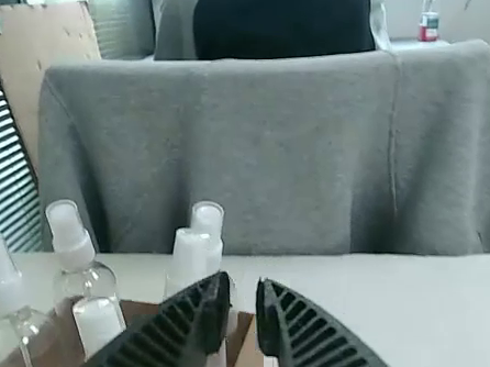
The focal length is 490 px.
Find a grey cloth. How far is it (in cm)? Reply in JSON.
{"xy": [277, 143], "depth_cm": 47.4}
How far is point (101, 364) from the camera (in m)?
0.09
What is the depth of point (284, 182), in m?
0.49
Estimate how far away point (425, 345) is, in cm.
40.5
